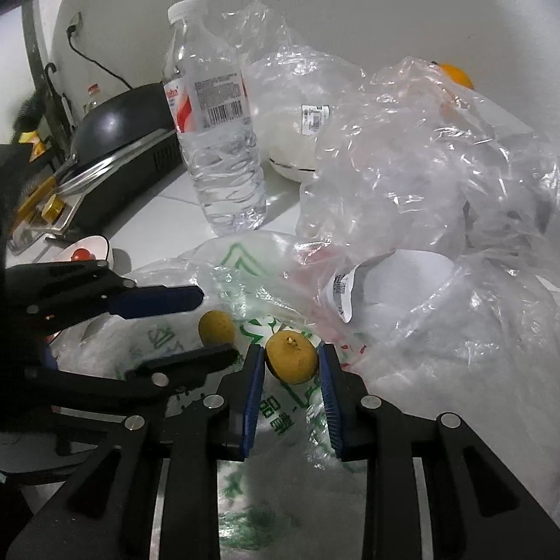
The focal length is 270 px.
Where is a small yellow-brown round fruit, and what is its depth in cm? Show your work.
Pixel: (290, 354)
Edge pixels: (291, 331), (291, 384)
Apparent size = 384 - 331 = 53 px
Actual size: about 2.4 cm
Distance = focal length * actual size / apparent size = 270 * 2.4 / 53 = 12.2 cm
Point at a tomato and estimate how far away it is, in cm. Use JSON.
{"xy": [82, 253], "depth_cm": 24.6}
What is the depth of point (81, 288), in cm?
11.4
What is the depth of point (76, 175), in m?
0.331
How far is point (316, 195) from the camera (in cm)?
15.3
